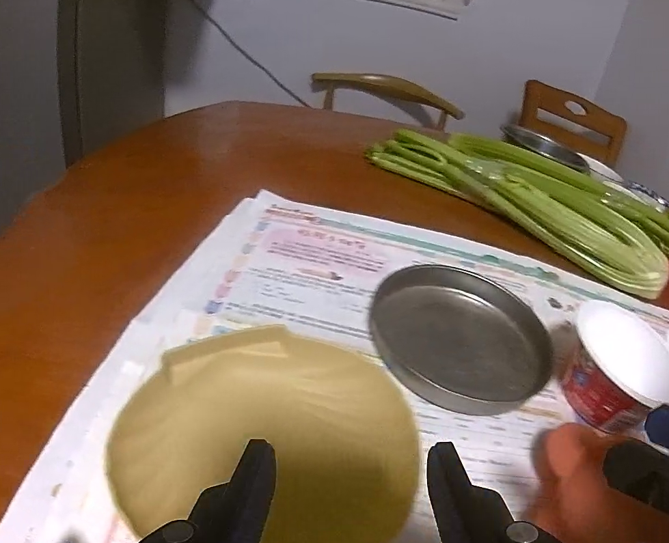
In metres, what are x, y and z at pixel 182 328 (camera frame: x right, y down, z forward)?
(-0.099, 0.034, 0.258)

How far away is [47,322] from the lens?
0.816ft

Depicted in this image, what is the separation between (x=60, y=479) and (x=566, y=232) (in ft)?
1.65

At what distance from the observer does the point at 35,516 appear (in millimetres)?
145

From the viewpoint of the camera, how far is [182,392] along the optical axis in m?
0.21

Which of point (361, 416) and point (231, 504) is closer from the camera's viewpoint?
point (231, 504)

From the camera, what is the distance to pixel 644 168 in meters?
1.07

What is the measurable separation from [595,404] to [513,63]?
140.7 centimetres

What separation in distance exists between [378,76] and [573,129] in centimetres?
69.2

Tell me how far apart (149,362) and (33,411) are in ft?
0.27

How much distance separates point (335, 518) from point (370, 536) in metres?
0.02

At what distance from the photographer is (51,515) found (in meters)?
0.15

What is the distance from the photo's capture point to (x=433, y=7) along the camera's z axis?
3.837 ft

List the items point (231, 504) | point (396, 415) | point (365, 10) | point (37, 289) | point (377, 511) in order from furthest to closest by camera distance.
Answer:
point (365, 10), point (37, 289), point (396, 415), point (377, 511), point (231, 504)

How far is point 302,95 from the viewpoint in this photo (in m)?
1.36

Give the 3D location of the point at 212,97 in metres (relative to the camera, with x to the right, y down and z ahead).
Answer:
(-0.418, -0.614, 1.336)

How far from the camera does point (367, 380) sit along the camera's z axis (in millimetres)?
225

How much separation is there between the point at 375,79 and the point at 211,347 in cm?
126.4

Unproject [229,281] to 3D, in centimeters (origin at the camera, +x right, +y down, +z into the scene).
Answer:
(-7.8, 0.6, 30.8)

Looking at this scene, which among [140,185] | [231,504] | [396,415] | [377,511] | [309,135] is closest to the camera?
[231,504]

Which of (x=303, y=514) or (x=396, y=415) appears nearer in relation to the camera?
(x=303, y=514)

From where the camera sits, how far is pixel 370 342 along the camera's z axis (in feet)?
0.92

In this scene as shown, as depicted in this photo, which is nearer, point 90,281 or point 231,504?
point 231,504
